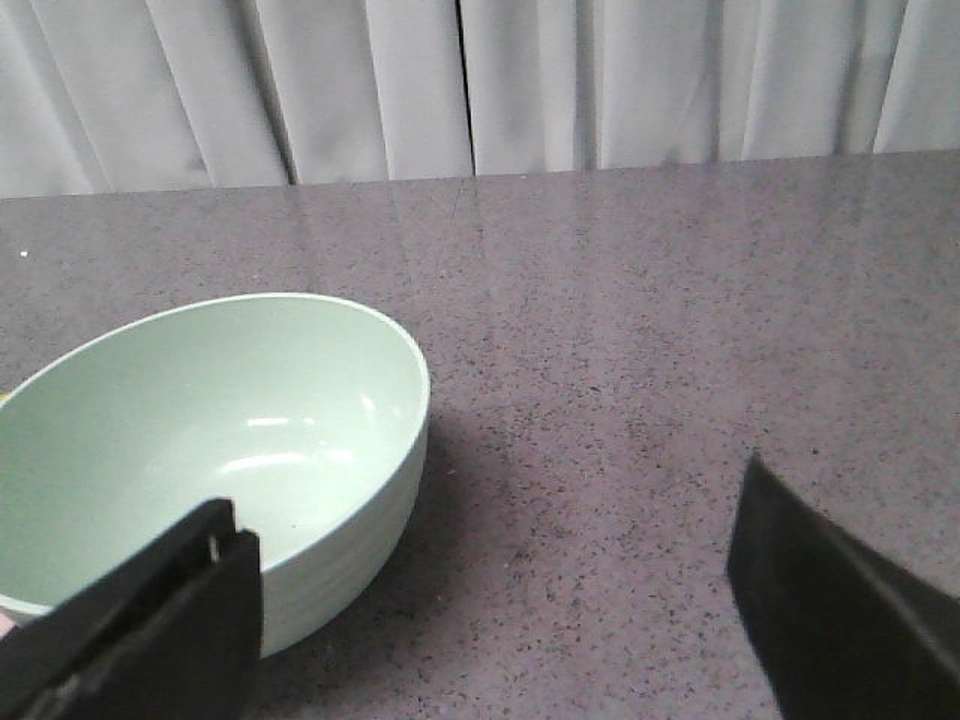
Does the bowl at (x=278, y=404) appear on the left or right relative to the tool tip? Left.
Tell me the along-axis distance from the gripper's tips to the bowl. I need it in centimetres. 27.8 cm.
